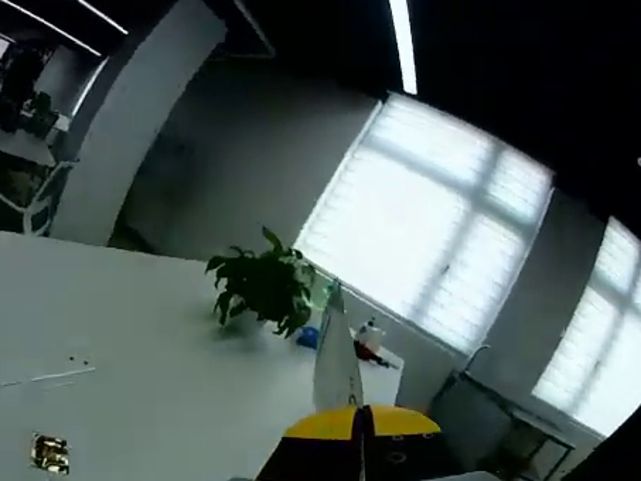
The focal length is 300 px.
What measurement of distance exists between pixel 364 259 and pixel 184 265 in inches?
59.83

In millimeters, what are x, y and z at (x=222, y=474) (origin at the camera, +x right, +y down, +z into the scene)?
(-180, 395, 378)

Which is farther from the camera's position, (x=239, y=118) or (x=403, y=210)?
(x=239, y=118)

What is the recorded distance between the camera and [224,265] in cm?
99.5

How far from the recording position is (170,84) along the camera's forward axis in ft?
7.715

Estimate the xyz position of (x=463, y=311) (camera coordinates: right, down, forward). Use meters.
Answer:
(1.131, 0.554, 2.131)

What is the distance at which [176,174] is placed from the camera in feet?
10.379

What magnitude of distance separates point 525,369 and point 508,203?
140.5 centimetres

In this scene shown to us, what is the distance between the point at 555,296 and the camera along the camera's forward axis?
1856 mm

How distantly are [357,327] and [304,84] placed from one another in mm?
2470

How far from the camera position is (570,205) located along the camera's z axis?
1.914 m

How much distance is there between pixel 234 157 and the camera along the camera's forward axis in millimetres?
2942

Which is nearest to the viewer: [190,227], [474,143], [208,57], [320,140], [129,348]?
[129,348]

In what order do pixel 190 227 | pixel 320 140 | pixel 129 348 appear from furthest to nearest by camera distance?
1. pixel 190 227
2. pixel 320 140
3. pixel 129 348

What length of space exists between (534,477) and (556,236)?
1.986 meters

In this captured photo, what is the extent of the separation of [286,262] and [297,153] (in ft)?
6.366

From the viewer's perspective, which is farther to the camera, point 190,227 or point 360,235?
point 190,227

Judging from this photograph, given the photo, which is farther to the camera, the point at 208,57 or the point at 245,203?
the point at 208,57

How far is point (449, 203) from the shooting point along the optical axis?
2.308 meters

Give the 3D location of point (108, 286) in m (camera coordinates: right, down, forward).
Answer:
(-0.651, 0.121, 0.736)

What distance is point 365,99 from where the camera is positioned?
2.640 metres

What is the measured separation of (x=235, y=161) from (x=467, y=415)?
290.6 centimetres

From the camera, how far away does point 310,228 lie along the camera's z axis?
264.3 cm
